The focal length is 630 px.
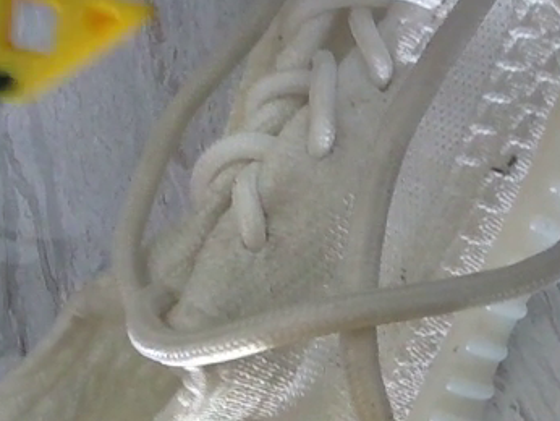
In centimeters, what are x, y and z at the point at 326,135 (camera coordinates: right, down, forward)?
(0.8, -1.3, 11.3)

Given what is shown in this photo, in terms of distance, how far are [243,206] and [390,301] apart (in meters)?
0.03

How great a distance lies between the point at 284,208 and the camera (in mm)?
113

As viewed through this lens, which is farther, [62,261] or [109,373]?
[62,261]

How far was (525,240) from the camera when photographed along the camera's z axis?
106 mm

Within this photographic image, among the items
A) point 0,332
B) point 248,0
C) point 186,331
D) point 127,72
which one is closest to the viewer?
point 186,331

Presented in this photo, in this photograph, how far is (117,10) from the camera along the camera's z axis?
0.15m

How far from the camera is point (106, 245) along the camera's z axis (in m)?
0.26

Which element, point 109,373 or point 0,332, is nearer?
point 109,373

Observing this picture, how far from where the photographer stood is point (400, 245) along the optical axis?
118 mm

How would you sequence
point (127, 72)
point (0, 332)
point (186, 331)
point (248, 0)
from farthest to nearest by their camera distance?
1. point (0, 332)
2. point (127, 72)
3. point (248, 0)
4. point (186, 331)

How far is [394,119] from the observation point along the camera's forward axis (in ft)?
0.36

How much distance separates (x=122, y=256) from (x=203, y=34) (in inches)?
5.34

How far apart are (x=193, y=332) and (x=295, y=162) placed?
0.04 m

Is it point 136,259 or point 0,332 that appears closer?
point 136,259

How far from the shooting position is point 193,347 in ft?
0.31

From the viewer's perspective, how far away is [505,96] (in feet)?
0.36

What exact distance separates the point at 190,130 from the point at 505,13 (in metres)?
0.14

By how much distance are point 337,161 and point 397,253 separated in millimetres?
21

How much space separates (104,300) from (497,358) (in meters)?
0.08

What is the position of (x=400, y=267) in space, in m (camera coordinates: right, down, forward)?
(0.023, 0.011, 0.118)

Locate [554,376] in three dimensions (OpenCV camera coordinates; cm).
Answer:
(5.7, 3.5, 12.4)

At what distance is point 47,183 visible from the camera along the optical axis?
12.18 inches
